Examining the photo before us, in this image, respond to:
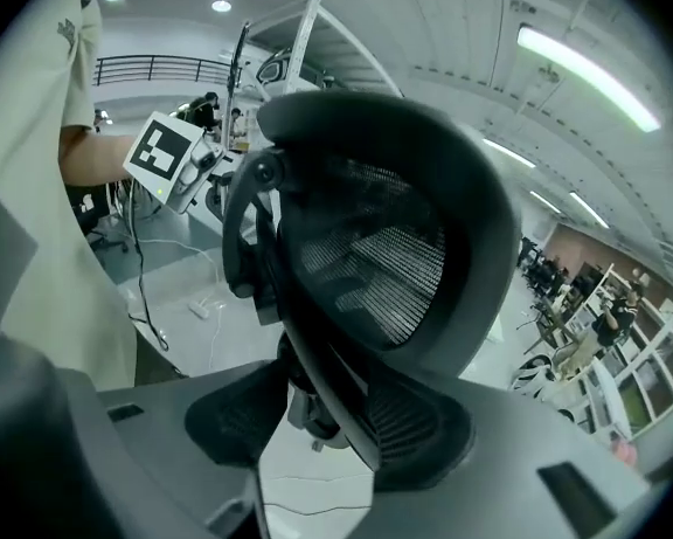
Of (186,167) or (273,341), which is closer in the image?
(186,167)

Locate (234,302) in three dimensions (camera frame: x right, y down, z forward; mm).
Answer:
(-794, 253, 1234)

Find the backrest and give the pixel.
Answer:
(395,256)

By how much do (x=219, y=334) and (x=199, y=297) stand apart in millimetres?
388

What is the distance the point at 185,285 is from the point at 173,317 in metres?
0.27

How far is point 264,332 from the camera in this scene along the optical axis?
1.12 metres

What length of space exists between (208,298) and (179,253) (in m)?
0.46

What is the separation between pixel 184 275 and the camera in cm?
111.5

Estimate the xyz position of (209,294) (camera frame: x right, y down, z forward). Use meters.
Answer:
(-1.011, 0.192, 1.209)

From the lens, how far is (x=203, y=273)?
124.4 centimetres

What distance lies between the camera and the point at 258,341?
106.0cm

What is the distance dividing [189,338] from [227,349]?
0.28 metres

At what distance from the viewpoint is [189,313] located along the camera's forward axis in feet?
3.36

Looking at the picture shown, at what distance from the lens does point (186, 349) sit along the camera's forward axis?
84.7 centimetres

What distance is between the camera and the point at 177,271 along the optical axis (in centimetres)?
106.7

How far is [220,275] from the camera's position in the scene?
1.36 m
